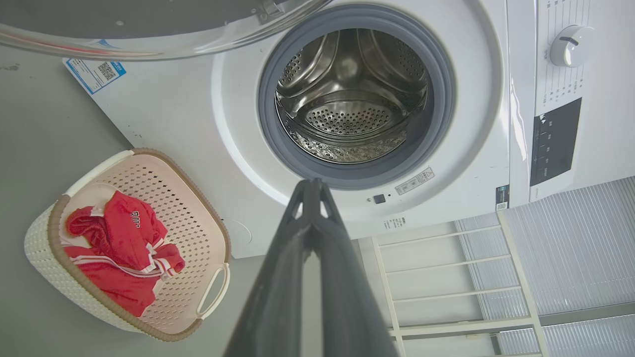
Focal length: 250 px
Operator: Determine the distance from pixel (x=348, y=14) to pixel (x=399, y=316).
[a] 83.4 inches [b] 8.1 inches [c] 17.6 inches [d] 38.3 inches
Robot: [a]
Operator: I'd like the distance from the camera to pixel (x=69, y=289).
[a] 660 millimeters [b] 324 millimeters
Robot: [b]
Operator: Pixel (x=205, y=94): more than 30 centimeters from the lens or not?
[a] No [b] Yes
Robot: [b]
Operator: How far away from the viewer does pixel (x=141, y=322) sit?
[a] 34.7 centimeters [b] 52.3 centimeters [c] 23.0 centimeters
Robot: [a]
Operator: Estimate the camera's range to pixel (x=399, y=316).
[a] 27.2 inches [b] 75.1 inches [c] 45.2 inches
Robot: [b]
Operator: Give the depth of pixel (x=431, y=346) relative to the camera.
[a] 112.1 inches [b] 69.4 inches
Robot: [b]
